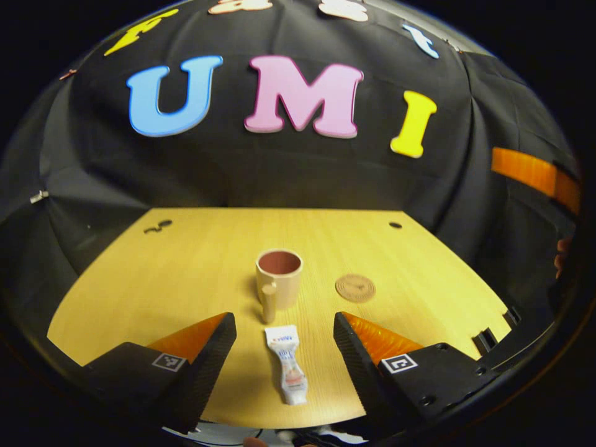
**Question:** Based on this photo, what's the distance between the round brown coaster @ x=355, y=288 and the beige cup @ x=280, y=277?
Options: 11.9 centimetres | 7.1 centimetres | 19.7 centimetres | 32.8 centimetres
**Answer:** 19.7 centimetres

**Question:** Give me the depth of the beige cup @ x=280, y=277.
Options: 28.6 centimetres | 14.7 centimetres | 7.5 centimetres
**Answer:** 28.6 centimetres

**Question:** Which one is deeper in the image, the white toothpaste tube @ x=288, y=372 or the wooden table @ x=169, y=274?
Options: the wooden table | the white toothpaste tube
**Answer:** the wooden table

